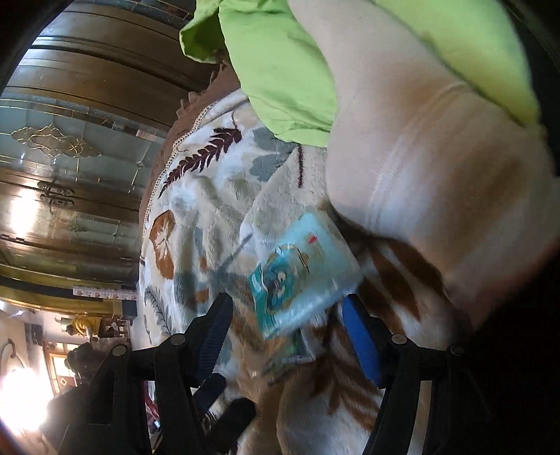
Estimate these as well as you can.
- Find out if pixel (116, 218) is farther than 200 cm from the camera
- no
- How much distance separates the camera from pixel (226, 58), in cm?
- 24.7 cm
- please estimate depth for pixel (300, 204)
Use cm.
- 14.4 cm
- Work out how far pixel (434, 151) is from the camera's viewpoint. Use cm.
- 5.7 cm
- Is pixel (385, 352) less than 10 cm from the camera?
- yes
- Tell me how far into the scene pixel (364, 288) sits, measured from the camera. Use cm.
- 12.2 cm
